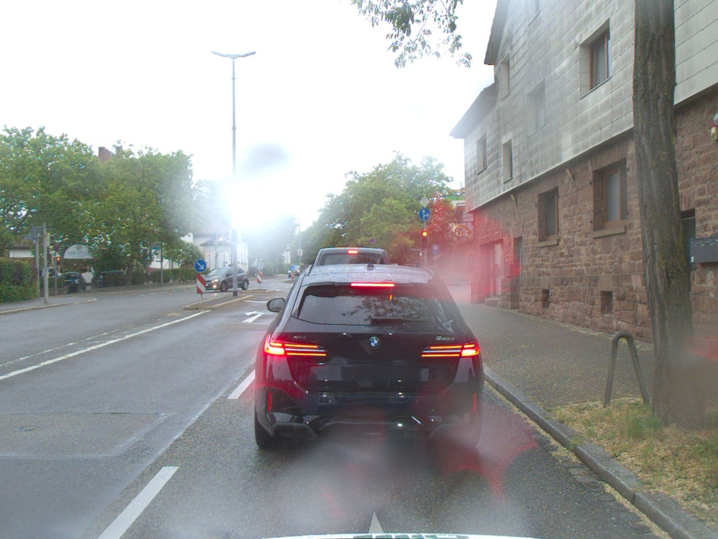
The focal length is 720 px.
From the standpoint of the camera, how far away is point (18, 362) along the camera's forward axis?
11150mm

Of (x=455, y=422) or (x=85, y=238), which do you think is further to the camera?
(x=85, y=238)

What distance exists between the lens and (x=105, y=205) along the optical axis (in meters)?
53.8

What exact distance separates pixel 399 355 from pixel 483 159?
68.0 feet

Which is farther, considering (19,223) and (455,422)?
(19,223)

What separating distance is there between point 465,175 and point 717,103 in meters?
16.9

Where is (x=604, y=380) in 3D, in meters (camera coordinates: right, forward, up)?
(3.01, 8.81, -1.29)

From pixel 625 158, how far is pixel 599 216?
1.74 meters

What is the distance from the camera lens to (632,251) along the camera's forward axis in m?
13.3

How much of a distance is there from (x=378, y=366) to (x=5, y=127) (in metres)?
58.7

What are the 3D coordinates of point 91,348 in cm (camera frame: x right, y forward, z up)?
(-477, 1305, -135)

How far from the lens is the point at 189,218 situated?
185 ft

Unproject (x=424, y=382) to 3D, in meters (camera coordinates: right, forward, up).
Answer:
(0.49, 5.38, -0.80)

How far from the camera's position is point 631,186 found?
13.4 m

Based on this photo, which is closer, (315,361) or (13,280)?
(315,361)

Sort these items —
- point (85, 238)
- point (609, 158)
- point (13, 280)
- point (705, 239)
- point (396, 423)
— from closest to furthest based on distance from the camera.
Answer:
point (396, 423), point (705, 239), point (609, 158), point (13, 280), point (85, 238)

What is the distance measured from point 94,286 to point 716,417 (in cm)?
5606

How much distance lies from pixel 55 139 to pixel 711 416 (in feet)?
189

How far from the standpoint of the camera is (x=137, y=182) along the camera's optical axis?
5901 cm

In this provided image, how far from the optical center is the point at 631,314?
13.1 m

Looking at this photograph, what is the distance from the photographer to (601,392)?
7910mm

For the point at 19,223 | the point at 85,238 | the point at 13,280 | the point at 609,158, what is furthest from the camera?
the point at 85,238

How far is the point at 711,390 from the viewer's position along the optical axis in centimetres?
567
